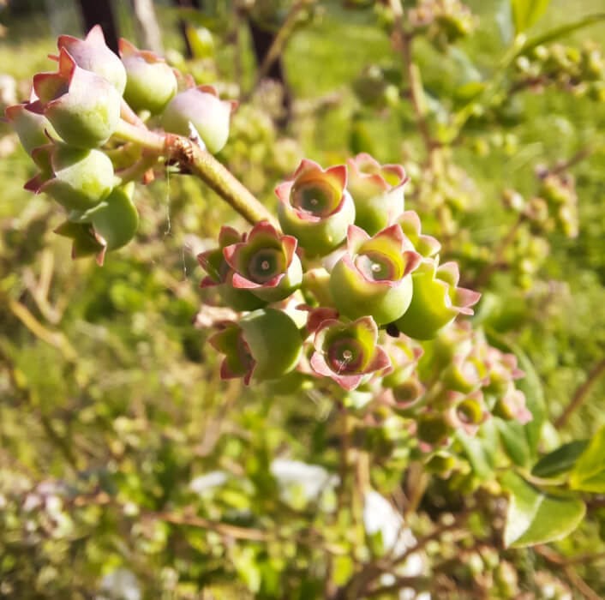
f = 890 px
<question>Need to know the nearer one: the unripe blueberry near (77, 104) or the green leaf near (526, 388).</question>
<answer>The unripe blueberry</answer>
<question>I need to know: is point (374, 297) nearer the camera than point (448, 35) is? Write 1 for yes and 0 for no.</question>
<answer>1</answer>
<question>Work out how far point (152, 97) is from the camera's viewpoint.</question>
<answer>0.144 meters</answer>
<question>Guess how far point (1, 504) is from the lens.</question>
<answer>0.233 meters</answer>
<question>For the log: distance between the green leaf near (526, 388) and the unripe blueberry near (77, 104)?</question>
<answer>0.123 meters</answer>
